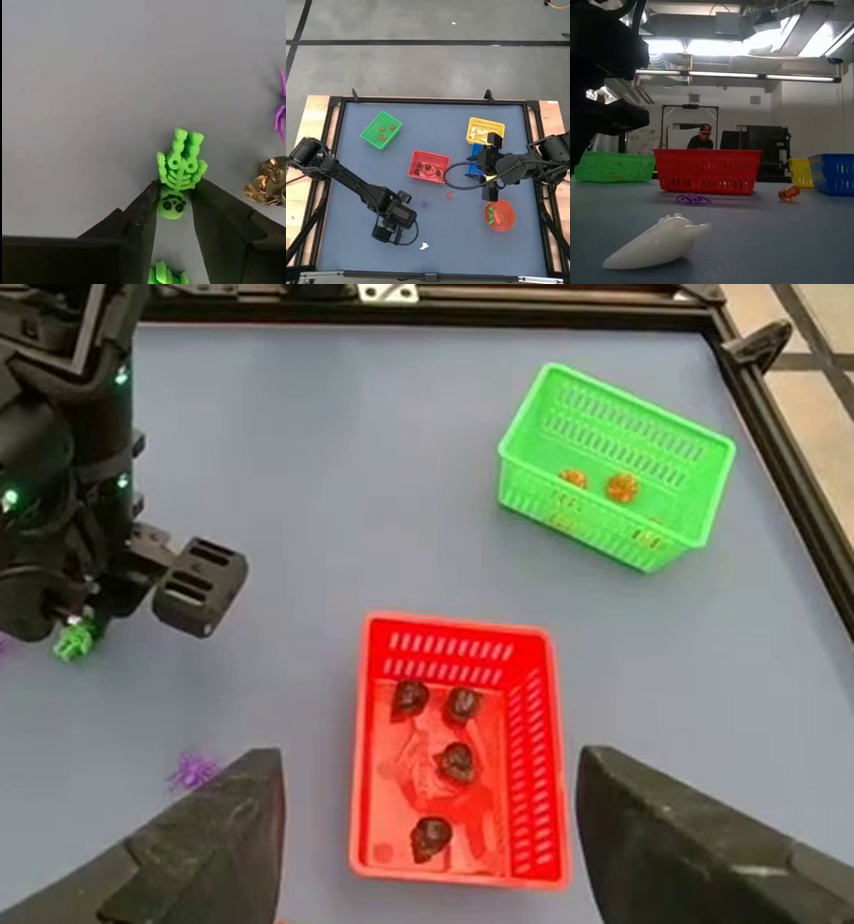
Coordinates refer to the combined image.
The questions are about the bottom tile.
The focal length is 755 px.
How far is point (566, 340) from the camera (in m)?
0.670
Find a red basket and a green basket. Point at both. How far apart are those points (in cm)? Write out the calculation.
Red basket: pixel (462, 745), depth ≈ 45.8 cm
Green basket: pixel (613, 462), depth ≈ 59.1 cm
Gap in the image plane ≈ 25.1 cm
Depth gap = 59.1 − 45.8 = 13.3 cm
Straight-line distance = √(gap in the image plane² + depth gap²) = √(25.1² + 13.3²) = 28.4 cm
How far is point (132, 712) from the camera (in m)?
0.455
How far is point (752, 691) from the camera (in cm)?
51.9
